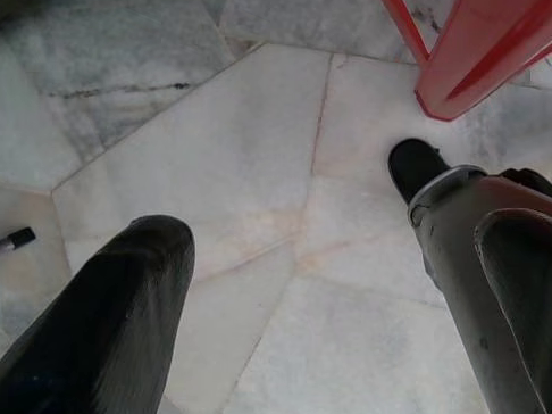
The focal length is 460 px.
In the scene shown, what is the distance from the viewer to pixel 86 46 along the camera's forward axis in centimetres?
67.8

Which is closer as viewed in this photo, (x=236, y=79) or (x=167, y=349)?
(x=167, y=349)

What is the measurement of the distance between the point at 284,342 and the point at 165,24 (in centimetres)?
48.1

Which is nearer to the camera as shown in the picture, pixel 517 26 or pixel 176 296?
pixel 176 296

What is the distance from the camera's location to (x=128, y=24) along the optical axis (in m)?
0.66

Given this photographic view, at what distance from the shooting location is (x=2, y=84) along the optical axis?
720mm

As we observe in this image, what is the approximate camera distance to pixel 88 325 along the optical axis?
6.3 cm

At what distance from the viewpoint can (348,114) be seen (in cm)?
61.5

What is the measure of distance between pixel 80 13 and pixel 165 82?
6.14 inches

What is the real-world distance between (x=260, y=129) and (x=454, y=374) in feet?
1.45

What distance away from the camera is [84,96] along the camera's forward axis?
69.3 centimetres

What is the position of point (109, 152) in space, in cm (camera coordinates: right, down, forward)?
(-24.2, -7.9, 70.0)

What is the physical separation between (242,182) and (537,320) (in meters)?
0.59

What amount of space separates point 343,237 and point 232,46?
30.1cm

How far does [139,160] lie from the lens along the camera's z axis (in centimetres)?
69.1

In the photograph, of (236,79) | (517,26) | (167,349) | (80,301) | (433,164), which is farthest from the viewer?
(236,79)

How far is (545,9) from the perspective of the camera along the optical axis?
0.641 feet

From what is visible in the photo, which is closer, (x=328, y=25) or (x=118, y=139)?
(x=328, y=25)

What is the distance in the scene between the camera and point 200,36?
2.098ft

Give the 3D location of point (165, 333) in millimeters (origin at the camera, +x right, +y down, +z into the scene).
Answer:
(-21, 24, 89)

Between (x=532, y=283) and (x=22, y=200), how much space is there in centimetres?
79.8

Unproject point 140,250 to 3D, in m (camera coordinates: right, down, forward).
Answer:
(-0.023, 0.007, 0.080)

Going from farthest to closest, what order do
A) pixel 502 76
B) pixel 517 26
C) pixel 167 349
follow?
pixel 502 76, pixel 517 26, pixel 167 349
